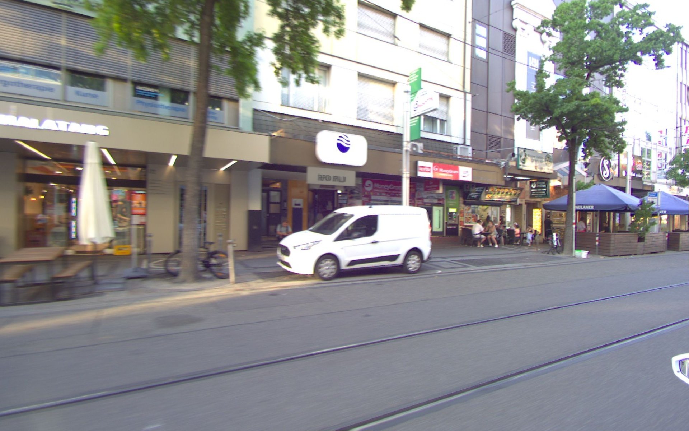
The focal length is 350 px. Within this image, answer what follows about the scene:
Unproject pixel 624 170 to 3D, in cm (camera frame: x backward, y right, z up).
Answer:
(-2060, 1619, 265)

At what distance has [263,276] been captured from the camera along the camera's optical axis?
27.9 ft

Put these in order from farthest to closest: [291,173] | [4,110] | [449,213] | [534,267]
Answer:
[449,213] → [291,173] → [534,267] → [4,110]

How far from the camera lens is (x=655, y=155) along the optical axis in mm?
32630

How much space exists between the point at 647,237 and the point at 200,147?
21.0 m

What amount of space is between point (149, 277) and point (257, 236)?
489 cm

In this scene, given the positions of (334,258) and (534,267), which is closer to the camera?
(334,258)

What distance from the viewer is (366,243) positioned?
30.2ft

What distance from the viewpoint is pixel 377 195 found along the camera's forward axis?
15.8m

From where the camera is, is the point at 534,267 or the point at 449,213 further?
the point at 449,213

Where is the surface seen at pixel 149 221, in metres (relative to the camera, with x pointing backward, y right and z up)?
(-11.29, -6.32, -0.11)

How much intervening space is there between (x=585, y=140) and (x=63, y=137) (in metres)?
20.5

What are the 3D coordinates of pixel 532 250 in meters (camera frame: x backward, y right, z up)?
(-15.45, 8.12, -1.38)

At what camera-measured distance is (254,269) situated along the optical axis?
937 cm

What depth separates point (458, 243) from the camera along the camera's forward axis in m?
17.3

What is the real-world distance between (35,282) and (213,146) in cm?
491

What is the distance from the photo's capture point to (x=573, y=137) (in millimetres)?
16921

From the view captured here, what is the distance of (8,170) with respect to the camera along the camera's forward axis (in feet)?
31.5

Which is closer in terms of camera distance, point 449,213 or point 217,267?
point 217,267

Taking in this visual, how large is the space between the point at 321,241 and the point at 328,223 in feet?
1.54

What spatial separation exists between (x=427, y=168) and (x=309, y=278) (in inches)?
295

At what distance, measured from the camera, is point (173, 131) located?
9.35 m

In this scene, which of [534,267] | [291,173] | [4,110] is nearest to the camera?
[4,110]
